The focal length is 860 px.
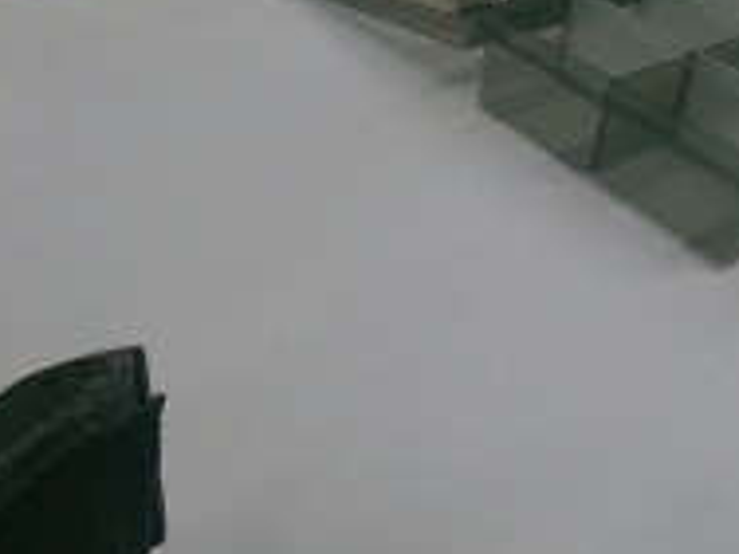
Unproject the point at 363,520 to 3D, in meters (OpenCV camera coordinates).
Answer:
(-0.001, 0.058, 0.203)

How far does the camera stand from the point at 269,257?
27.7 centimetres

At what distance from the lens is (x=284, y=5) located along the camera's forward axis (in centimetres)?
41.4

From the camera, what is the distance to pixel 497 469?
0.215 metres

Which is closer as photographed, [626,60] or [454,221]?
[454,221]

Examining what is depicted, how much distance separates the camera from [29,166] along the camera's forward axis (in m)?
0.312

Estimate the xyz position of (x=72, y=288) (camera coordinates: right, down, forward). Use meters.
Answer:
(-0.085, 0.004, 0.265)

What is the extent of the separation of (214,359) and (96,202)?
8.5 cm

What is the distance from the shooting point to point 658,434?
223mm

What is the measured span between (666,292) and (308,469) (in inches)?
5.13

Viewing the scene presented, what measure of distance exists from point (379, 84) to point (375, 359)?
15.6 cm

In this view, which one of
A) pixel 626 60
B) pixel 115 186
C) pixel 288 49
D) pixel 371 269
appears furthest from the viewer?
pixel 288 49

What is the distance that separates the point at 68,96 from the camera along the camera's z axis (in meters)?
0.348

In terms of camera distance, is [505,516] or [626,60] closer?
[505,516]

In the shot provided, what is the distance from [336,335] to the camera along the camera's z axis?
0.823 ft

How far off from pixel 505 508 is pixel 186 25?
275 mm

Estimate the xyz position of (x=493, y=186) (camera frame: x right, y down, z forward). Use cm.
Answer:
(4.6, -3.3, 30.9)

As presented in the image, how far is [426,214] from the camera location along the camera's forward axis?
0.971 ft

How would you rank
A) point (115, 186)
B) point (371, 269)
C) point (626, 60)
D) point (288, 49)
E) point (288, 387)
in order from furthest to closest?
1. point (288, 49)
2. point (626, 60)
3. point (115, 186)
4. point (371, 269)
5. point (288, 387)

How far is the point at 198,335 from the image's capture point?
25.1 centimetres

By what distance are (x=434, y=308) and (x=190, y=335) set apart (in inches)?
2.78

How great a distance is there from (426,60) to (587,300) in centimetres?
15.9

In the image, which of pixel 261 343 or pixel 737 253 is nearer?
pixel 261 343
